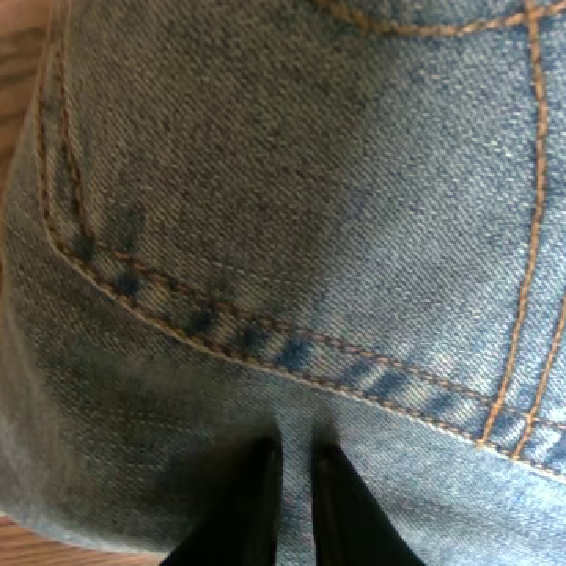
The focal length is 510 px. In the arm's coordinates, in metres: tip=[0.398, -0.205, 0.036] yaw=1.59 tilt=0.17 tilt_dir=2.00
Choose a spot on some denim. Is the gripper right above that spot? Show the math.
Denim: at (400, 222)
Spot straight below the gripper: (286, 429)
Gap right in the image ~ 0.021 m
Gap up in the image ~ 0.044 m
Image right, in the arm's axes = (cos(yaw), sin(yaw)) = (cos(1.59), sin(1.59)) = (-0.019, 1.000)
Image up, in the arm's axes = (-sin(yaw), cos(yaw)) = (-1.000, -0.019)
Move = gap right * image right + gap up * image up = 0.021 * (-0.019, 1.000) + 0.044 * (-1.000, -0.019) = (-0.044, 0.020) m
Goal = tip + move = (0.398, -0.205) + (-0.044, 0.020) = (0.354, -0.185) m
Length of the move = sqrt((-0.044)**2 + 0.020**2) = 0.048 m
Lined up (within 0.02 m)? 0.048 >= 0.02, so no
